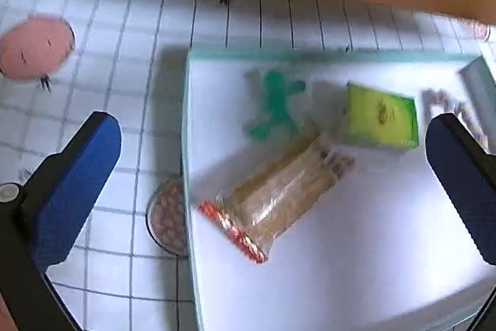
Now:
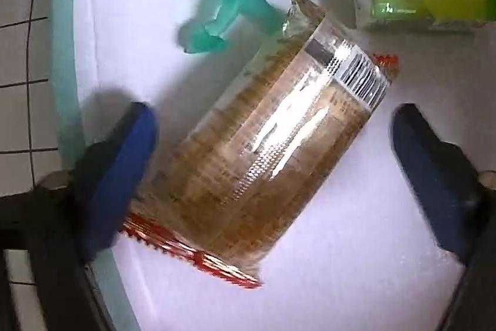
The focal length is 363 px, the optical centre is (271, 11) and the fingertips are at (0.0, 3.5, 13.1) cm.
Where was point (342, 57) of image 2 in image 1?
[327, 153]
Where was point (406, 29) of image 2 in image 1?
[363, 145]
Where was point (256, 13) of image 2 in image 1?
[286, 125]
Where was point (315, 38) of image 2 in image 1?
[315, 142]
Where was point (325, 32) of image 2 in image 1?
[321, 140]
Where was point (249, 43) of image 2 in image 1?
[280, 140]
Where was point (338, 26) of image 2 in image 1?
[328, 138]
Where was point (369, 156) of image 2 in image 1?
[329, 208]
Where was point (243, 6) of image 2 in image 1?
[281, 120]
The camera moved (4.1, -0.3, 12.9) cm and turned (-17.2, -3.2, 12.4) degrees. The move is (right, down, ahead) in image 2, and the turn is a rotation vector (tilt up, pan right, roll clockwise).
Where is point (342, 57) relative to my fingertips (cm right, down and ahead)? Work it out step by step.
Same point in image 1: (327, 153)
Lens distortion: too large to triangulate
Depth by eye ≈ 11.5 cm
Right of the camera = (x - centre x) * depth / focal length = (342 - 271) * 11.5 / 363 = 2.2 cm
Down from the camera = (y - centre y) * depth / focal length = (57 - 11) * 11.5 / 363 = 1.5 cm
Offset = (right, down, depth) - fingertips = (2.2, 1.5, 11.5) - (0.0, 3.5, 13.1) = (2.2, -2.0, -1.6) cm
Between the fingers? no
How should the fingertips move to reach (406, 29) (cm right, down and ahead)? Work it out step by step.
Same point in image 1: (363, 145)
Lens distortion: too large to triangulate
Depth by eye ≈ 14.8 cm
Right of the camera ≈ 5.8 cm
Down from the camera ≈ 0.8 cm
Offset = (right, down, depth) - fingertips = (5.8, 0.8, 14.8) - (0.0, 3.5, 13.1) = (5.8, -2.7, 1.7) cm
Between the fingers? no
